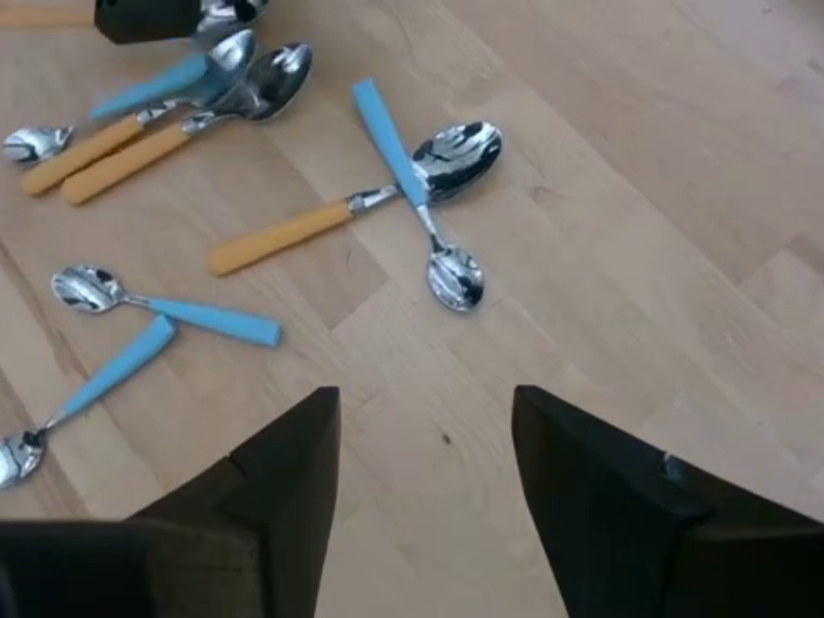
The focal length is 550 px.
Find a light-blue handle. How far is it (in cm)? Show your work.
Pixel: (366, 96)
Edges: (360, 83), (417, 204)
Span in the image = sqrt((417 - 360)**2 + (204 - 83)**2) = 134 px
Real span ~ 8.5 cm
Distance = focal length * real span / span in the image = 550 * 8.5 / 134 = 34.9 cm
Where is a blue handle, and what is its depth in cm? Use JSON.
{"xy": [157, 335], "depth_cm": 33.8}
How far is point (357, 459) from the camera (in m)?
0.315
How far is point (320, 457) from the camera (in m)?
0.082
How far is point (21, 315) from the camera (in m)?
0.366
